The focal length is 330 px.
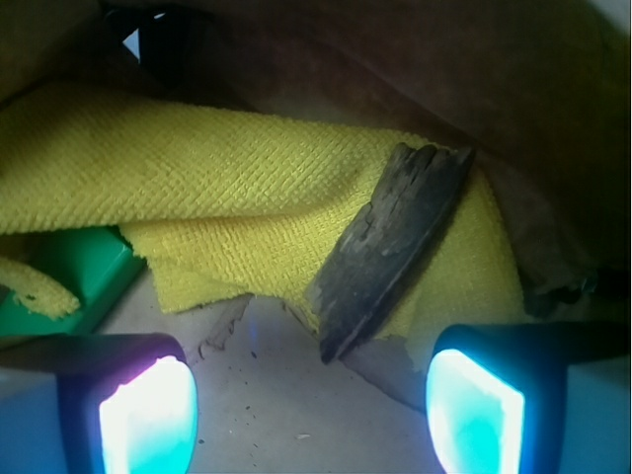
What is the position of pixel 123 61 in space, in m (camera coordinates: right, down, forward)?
(-0.062, -0.063, 0.109)

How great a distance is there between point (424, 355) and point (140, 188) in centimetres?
9.2

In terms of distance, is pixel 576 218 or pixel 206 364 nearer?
pixel 576 218

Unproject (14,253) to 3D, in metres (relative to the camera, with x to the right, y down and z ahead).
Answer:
(-0.087, 0.003, 0.092)

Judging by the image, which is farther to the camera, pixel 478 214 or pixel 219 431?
pixel 219 431

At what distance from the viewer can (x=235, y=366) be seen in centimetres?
11.2

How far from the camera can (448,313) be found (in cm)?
8.9

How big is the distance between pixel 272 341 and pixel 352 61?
9.3cm

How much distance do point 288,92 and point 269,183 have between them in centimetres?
4.1

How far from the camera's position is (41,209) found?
0.08 m

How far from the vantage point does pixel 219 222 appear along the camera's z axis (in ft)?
0.32

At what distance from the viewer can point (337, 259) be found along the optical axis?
0.10m

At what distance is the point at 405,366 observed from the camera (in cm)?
9.9

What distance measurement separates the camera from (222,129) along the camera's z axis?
0.293 ft

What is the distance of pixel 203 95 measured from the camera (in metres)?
0.12

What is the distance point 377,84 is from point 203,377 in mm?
111

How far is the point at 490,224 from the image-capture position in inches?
3.31

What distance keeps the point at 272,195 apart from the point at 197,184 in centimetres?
2.0

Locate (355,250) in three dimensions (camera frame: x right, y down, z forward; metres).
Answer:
(0.016, 0.002, 0.093)

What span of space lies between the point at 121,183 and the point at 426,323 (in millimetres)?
92

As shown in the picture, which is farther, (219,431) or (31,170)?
(219,431)
